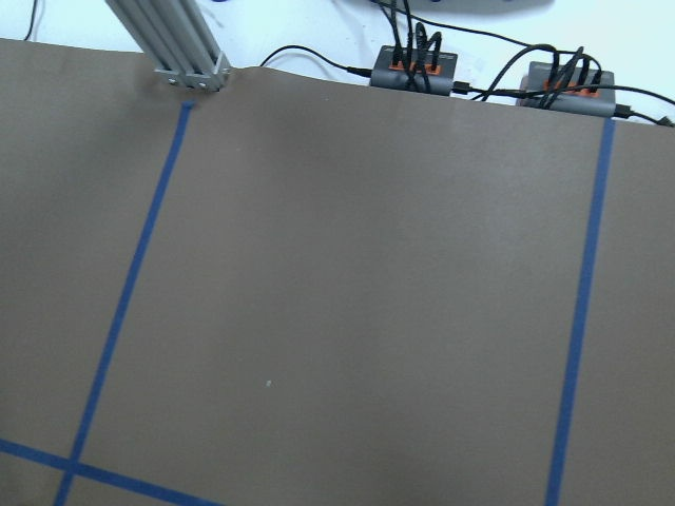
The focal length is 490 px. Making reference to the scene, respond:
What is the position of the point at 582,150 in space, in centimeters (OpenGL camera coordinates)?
(22.1, 9.1, -43.9)

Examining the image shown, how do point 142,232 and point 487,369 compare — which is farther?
point 142,232

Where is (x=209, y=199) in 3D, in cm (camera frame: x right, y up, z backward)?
(-12.4, 5.0, -46.9)

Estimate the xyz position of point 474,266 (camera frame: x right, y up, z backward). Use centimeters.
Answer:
(11.9, -1.3, -42.6)

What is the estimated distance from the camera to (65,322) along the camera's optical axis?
45.6cm

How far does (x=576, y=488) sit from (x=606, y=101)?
0.39m

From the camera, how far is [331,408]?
410 mm

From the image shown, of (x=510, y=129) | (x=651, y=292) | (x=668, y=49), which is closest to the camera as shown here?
(x=651, y=292)

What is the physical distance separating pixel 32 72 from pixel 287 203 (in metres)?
0.33

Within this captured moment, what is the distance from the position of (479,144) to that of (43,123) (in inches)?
17.56

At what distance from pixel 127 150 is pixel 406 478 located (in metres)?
0.40

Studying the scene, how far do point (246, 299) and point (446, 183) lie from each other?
211mm

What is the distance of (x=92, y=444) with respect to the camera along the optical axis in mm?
425

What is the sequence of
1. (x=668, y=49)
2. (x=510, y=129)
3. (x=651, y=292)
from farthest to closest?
(x=668, y=49) → (x=510, y=129) → (x=651, y=292)

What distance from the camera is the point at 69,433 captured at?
0.43m

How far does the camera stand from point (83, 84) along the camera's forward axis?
0.52 m

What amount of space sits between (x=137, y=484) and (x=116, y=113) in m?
0.36

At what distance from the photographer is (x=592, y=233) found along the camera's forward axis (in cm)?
42.1

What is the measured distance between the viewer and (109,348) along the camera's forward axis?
0.45 m

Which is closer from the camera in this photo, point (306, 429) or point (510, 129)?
point (306, 429)

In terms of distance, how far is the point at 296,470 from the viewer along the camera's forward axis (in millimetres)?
402

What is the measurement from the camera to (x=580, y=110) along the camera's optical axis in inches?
20.63

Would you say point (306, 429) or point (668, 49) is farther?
point (668, 49)
